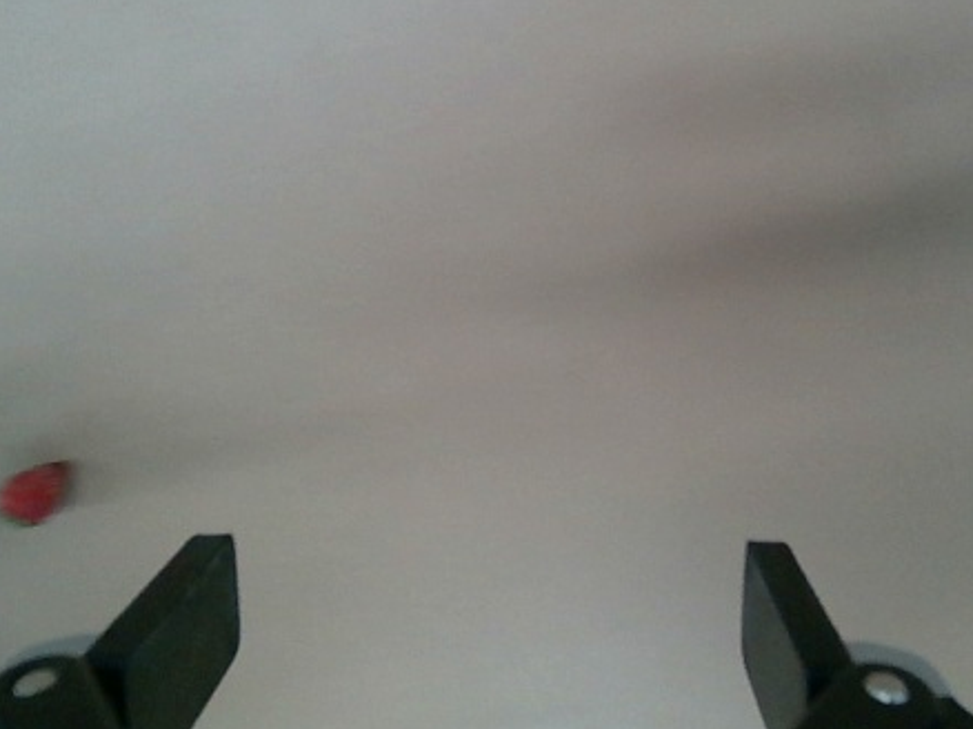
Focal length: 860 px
Would moving the gripper 100 mm in its pointing direction leave it still before the small red strawberry near (x=36, y=490)? Return JSON.

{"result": true}

left or right to line up w/ the small red strawberry near (x=36, y=490)? Return JSON.

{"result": "left"}

